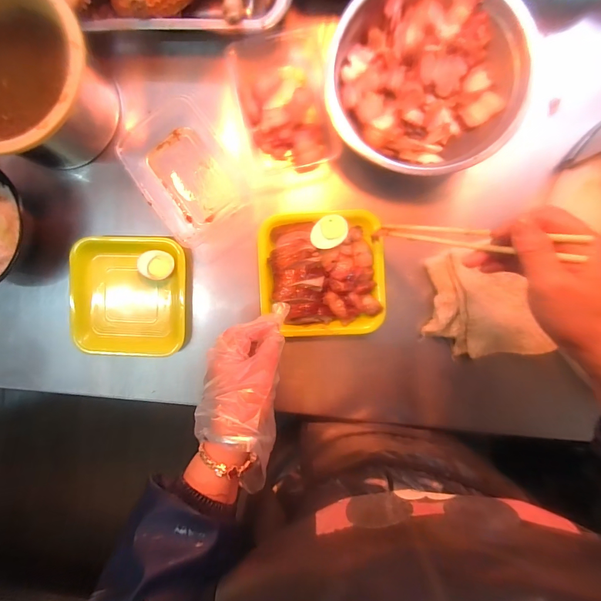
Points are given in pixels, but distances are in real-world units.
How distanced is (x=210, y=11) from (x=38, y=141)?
0.31 meters

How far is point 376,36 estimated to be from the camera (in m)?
0.41

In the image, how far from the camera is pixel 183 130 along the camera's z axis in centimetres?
44.6

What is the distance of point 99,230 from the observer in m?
0.47

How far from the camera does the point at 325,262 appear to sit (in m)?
0.45

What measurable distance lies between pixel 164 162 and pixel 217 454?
36.4 centimetres

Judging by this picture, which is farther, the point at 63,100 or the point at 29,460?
the point at 29,460

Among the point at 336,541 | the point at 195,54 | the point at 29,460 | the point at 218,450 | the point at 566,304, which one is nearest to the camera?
the point at 336,541

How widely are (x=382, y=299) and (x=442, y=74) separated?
26.9cm

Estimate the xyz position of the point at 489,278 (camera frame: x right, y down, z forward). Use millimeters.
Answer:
(215, -29, 444)

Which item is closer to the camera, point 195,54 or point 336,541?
point 336,541

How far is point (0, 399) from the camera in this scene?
4.634 feet

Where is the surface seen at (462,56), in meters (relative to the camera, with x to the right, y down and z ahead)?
(0.187, -0.289, 0.423)

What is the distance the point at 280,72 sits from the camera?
1.451 ft

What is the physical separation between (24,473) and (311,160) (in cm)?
202.3

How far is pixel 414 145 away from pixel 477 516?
14.57 inches

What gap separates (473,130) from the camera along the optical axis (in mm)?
452

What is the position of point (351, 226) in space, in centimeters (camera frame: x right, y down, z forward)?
(6.1, -9.7, 46.1)

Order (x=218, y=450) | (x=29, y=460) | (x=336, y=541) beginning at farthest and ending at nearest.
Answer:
(x=29, y=460) > (x=218, y=450) > (x=336, y=541)

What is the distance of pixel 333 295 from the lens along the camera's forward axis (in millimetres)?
455

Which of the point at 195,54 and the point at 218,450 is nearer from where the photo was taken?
the point at 218,450

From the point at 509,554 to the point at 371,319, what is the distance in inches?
11.75

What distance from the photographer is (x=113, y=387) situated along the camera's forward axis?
48.8 cm
